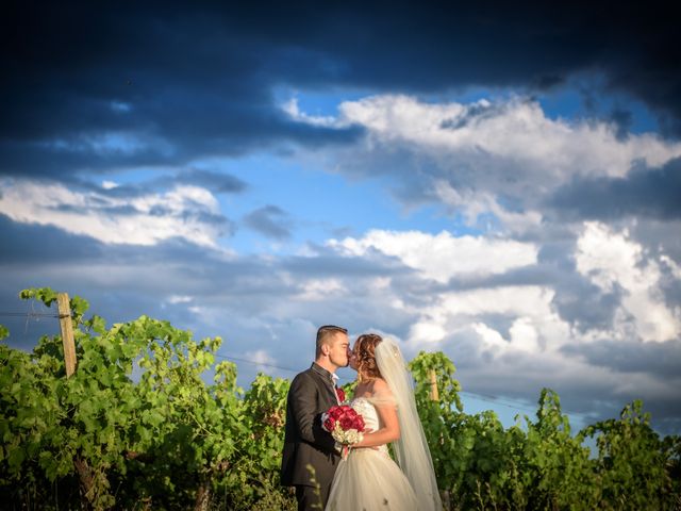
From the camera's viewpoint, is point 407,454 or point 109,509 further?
point 109,509

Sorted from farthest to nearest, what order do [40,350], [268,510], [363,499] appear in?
[40,350] > [268,510] > [363,499]

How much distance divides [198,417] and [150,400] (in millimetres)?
661

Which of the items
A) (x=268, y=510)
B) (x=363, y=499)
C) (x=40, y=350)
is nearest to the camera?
(x=363, y=499)

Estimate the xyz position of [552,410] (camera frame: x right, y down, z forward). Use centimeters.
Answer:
(271, 198, 1035)

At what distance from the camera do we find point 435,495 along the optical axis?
6977 millimetres

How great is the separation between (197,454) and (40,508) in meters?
2.11

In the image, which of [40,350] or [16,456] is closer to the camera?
[16,456]

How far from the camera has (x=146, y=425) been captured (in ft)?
34.9

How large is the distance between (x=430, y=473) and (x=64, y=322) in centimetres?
553

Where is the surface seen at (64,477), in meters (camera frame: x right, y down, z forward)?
(-3.76, 3.02, 11.05)

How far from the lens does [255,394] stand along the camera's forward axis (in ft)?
36.7

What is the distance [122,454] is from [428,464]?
215 inches

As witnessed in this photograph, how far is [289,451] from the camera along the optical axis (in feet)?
22.7

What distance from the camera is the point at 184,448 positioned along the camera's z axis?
1059 centimetres

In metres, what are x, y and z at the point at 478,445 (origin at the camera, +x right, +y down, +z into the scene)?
(1.68, 2.32, 9.91)

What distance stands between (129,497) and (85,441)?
1423mm

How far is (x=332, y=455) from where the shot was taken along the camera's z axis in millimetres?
6906

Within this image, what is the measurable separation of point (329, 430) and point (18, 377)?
18.5 ft

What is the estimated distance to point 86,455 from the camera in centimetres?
1011

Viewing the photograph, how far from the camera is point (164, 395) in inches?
419

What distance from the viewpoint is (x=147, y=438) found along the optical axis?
1030 cm

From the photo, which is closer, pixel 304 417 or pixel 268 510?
pixel 304 417
